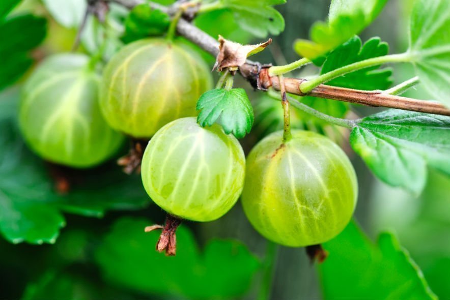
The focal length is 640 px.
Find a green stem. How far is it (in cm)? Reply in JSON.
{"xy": [353, 68], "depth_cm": 10.6}
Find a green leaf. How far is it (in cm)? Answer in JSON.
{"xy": [355, 56], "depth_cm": 11.5}
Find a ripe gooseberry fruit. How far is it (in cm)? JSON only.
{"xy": [299, 189], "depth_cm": 11.0}
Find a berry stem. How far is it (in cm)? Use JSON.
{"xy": [285, 112], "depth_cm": 10.9}
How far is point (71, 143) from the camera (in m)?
0.14
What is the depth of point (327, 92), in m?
0.11
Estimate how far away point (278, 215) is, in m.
0.11
